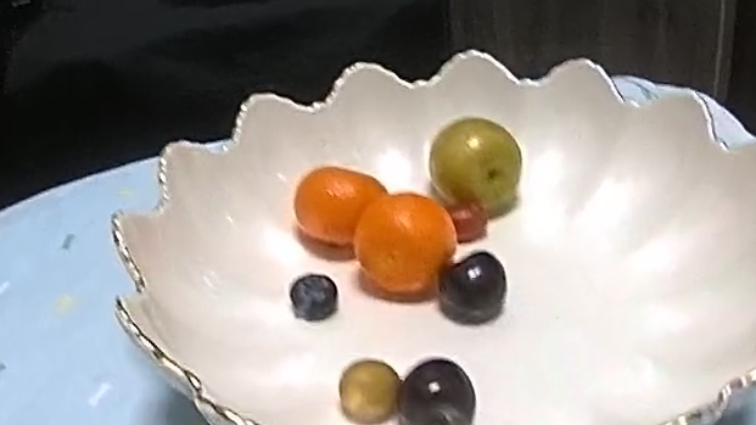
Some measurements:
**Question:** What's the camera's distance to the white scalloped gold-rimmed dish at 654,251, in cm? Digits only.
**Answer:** 33.1

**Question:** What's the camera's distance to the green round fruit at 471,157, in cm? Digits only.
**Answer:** 35.8

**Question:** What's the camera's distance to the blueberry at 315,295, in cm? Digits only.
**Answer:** 32.7

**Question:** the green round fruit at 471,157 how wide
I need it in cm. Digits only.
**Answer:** 4.8

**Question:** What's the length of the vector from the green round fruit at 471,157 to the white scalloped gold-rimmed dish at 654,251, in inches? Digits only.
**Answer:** 3.9

